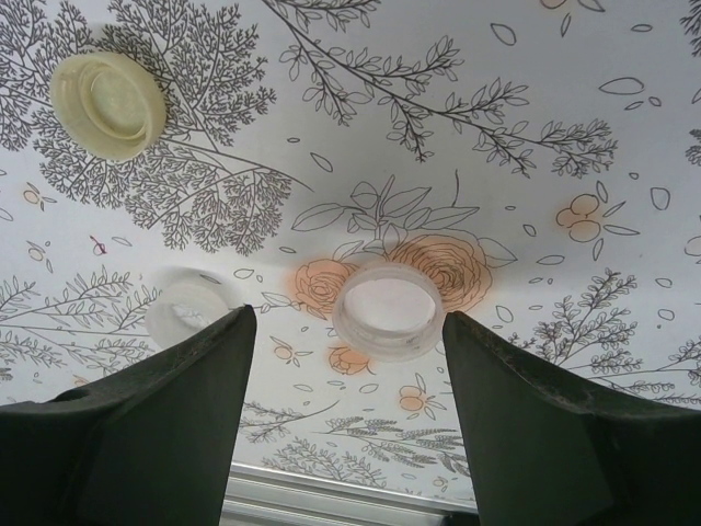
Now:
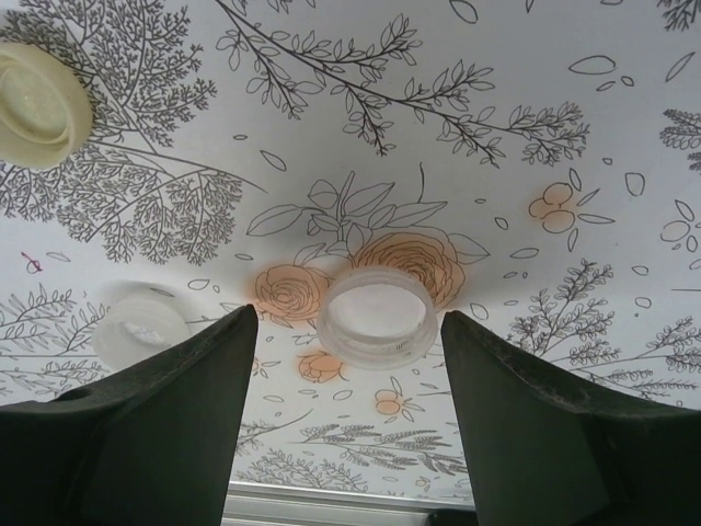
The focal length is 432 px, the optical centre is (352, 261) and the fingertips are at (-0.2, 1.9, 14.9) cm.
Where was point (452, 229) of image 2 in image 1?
[483, 233]
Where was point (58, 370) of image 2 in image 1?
[109, 347]
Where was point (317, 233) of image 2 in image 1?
[356, 231]
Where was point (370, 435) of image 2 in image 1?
[392, 430]
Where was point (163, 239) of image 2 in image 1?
[216, 230]
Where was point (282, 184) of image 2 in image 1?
[327, 184]
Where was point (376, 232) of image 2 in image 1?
[411, 233]
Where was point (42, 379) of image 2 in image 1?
[94, 354]
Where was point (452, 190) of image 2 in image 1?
[485, 196]
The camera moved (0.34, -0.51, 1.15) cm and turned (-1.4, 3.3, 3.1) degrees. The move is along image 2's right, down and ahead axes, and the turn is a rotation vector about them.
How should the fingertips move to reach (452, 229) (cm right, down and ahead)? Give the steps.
Match in image 1: (483, 233)
Lens distortion: small
Corrected for the turn = (483, 233) rotated by (1.4, -3.3, -3.1) degrees = (455, 217)
Shift in y = 217 - 229 = -12 px
Pixels from centre = 217 - 261 = -44 px
Depth = (focal length * move down - pixels from centre * move ahead) / shift = (432 * (-0.51) - (-44) * 1.15) / (-12) = (-220.32 - (-50.6)) / (-12) = -169.72 / (-12) = 14.1 cm
Right of the camera = (x - centre x) * depth / focal length = (452 - 352) * 14.1 / 432 = 3.3 cm
Down from the camera = (y - centre y) * depth / focal length = (229 - 261) * 14.1 / 432 = -1.0 cm
Offset = (right, down, depth) - fingertips = (3.3, -1.0, 14.1) - (-0.2, 1.9, 14.9) = (3.5, -2.9, -0.8) cm
Between the fingers? no
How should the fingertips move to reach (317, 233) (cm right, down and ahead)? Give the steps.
Match in image 1: (356, 231)
Lens distortion: small
Corrected for the turn = (356, 231) rotated by (1.4, -3.3, -3.1) degrees = (329, 221)
Shift in x = 329 - 317 = 12 px
Pixels from centre = 329 - 352 = -23 px
Depth = (focal length * move right - pixels from centre * move ahead) / shift = (432 * 0.34 - (-23) * 1.15) / 12 = (146.88 - (-26.45)) / 12 = 173.33 / 12 = 14.4 cm
Right of the camera = (x - centre x) * depth / focal length = (317 - 352) * 14.4 / 432 = -1.2 cm
Down from the camera = (y - centre y) * depth / focal length = (233 - 261) * 14.4 / 432 = -0.9 cm
Offset = (right, down, depth) - fingertips = (-1.2, -0.9, 14.4) - (-0.2, 1.9, 14.9) = (-1.0, -2.8, -0.5) cm
Between the fingers? no
